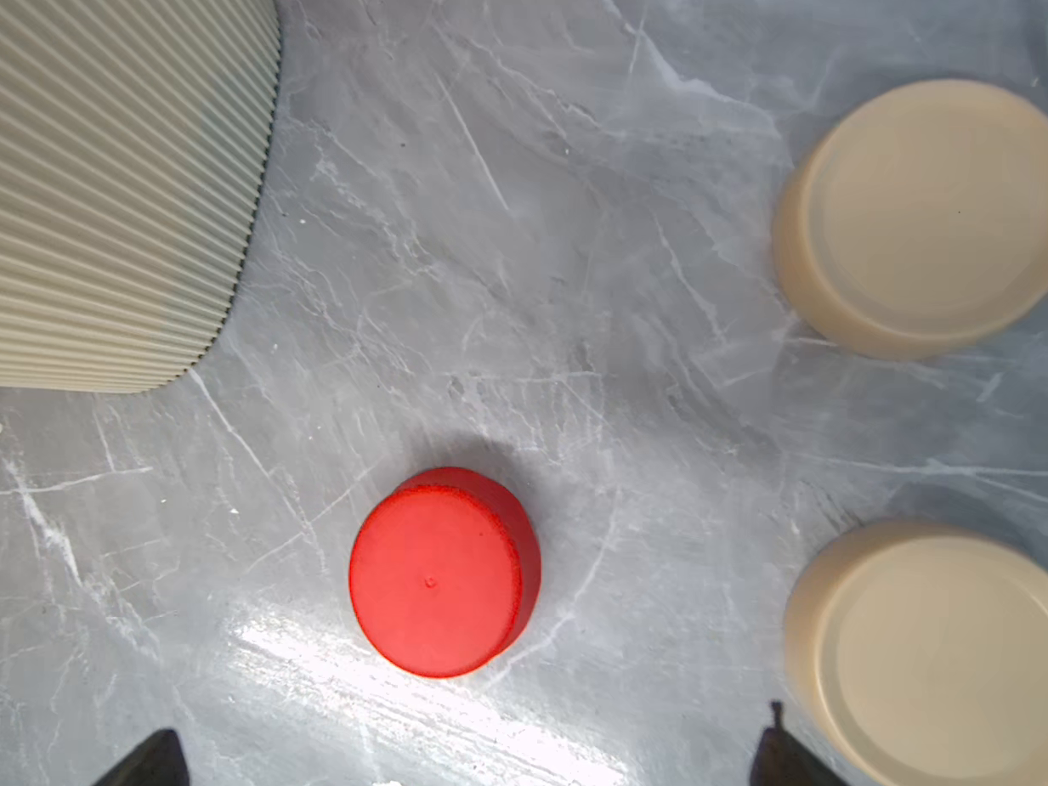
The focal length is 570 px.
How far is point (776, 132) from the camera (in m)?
0.21
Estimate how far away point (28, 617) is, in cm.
27.6
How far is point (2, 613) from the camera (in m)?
0.28
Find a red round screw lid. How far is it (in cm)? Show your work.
Location: (444, 555)
Edge pixels: (383, 502), (508, 645)
Size in pixels = √((508 − 383)² + (645 − 502)²) = 190 px
Physical size ≈ 6.4 cm
Depth = focal length × physical size ÷ size in pixels = 570 × 6.4 ÷ 190 = 19.2 cm
